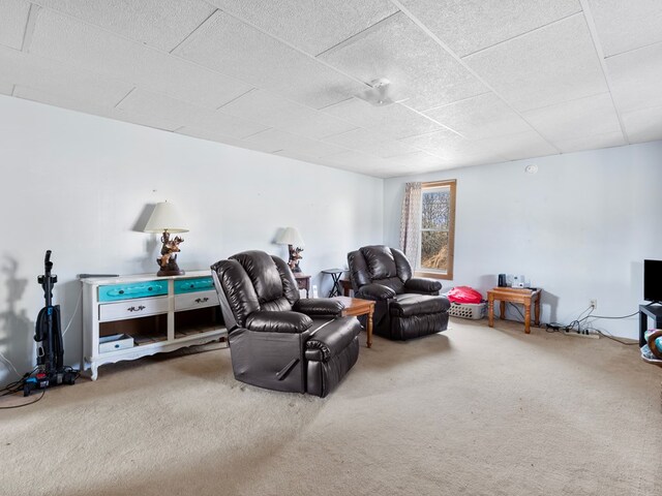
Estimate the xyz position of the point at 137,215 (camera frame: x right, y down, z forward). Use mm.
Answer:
(-1939, -326, 3527)

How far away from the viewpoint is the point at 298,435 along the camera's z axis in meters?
2.10

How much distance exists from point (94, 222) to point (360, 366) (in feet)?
9.08

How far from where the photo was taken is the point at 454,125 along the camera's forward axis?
343 centimetres

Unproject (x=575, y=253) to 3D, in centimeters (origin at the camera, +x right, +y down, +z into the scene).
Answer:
(309, 7, 445)

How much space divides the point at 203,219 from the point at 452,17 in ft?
10.4

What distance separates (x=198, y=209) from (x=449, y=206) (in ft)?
12.5

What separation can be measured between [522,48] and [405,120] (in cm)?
132

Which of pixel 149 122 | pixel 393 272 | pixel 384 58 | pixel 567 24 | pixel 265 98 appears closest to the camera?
pixel 567 24

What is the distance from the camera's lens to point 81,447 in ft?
6.50

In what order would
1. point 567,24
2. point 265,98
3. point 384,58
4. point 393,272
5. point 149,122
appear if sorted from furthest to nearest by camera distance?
1. point 393,272
2. point 149,122
3. point 265,98
4. point 384,58
5. point 567,24

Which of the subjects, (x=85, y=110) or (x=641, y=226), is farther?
(x=641, y=226)

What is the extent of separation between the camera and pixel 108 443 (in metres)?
2.02

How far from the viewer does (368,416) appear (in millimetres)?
2307

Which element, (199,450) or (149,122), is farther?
(149,122)

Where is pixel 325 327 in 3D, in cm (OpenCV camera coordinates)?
(-5, 64, 284)

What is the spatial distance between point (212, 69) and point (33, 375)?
8.63 feet

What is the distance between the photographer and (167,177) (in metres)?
3.73

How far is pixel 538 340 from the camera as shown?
159 inches

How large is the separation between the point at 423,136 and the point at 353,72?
1680 millimetres

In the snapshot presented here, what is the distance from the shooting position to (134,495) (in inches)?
63.6

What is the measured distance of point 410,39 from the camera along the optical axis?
6.44ft

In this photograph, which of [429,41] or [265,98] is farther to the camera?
[265,98]
